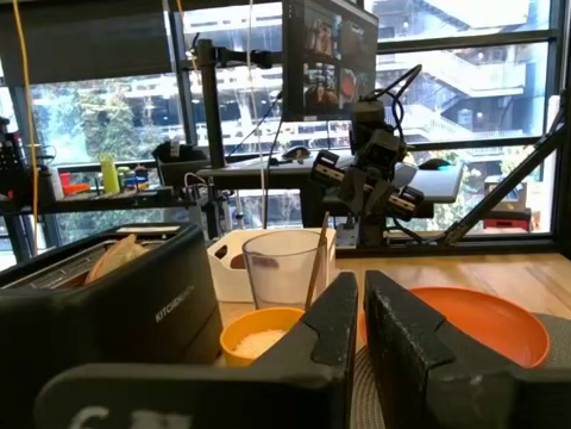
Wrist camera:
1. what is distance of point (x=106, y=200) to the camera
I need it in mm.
2184mm
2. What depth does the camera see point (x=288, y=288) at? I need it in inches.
14.8in
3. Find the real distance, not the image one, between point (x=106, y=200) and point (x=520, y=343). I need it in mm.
2178mm
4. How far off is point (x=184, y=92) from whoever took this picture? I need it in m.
3.576m
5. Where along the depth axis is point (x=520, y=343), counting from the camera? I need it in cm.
39.3cm
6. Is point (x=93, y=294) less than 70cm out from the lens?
yes
